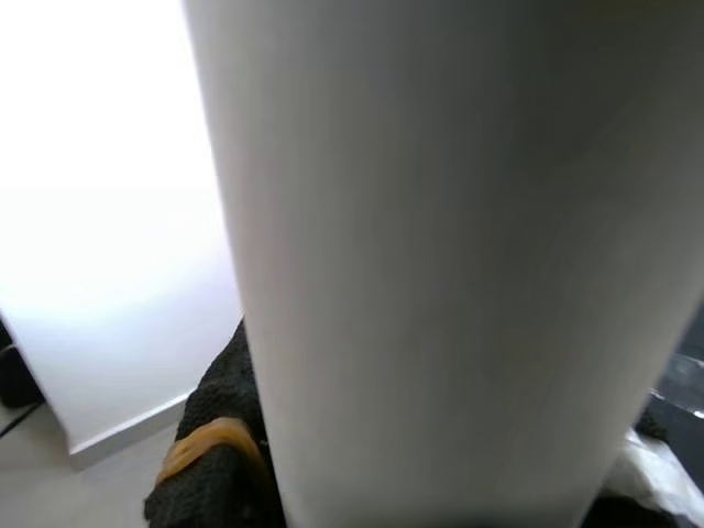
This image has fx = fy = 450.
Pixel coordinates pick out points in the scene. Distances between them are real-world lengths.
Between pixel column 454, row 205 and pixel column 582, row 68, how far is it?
About 1.9 centimeters apart.

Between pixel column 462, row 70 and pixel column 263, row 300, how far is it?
About 3.8 centimeters apart.

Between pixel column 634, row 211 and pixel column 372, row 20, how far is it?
About 3.7 centimeters apart.

